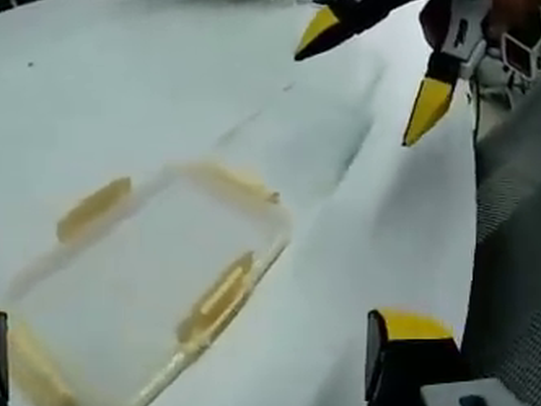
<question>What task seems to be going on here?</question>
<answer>Robot grippers seem to be handling something on a white surface, though the exact task isn't clear.</answer>
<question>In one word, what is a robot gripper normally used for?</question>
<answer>Grasping</answer>
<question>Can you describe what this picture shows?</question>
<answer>Black gripper fingers with yellow tips are around a white surface, where a pale rectangular outline has tan strips along its sides.</answer>
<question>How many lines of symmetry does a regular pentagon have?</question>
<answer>A regular pentagon has five lines of symmetry.</answer>
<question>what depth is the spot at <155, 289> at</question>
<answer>approx. 19.0 cm</answer>
